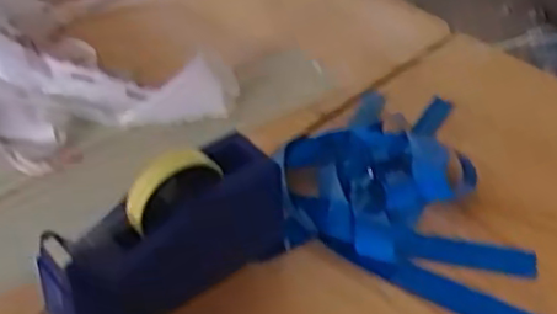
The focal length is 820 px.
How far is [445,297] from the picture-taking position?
705 mm

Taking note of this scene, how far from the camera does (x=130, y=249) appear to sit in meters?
0.66

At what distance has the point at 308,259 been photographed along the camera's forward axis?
2.371 feet

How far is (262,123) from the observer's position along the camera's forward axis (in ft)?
2.82

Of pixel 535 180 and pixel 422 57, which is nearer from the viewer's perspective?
pixel 535 180

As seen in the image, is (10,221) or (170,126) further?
(170,126)

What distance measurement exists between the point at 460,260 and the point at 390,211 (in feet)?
0.26

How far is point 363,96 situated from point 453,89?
4.03 inches

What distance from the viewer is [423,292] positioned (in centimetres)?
70.9

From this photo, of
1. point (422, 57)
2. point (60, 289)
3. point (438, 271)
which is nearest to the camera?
point (60, 289)

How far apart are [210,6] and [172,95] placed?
6.88 inches

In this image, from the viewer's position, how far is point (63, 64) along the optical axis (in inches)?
34.24

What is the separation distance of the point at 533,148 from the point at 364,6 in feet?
1.01

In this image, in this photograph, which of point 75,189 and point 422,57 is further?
point 422,57

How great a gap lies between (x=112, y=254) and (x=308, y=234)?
0.619 feet

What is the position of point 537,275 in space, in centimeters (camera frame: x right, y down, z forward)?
(23.3, 10.6, 72.2)

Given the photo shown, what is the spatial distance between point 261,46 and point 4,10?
297 mm

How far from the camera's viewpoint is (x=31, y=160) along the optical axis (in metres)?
0.80

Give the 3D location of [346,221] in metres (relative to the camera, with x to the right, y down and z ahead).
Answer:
(0.061, 0.058, 0.740)

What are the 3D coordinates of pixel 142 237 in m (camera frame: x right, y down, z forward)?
(-0.107, 0.063, 0.657)

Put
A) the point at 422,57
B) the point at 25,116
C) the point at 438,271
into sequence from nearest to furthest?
the point at 438,271 → the point at 25,116 → the point at 422,57

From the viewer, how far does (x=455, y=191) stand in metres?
0.78

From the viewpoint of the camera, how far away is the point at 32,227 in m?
0.75
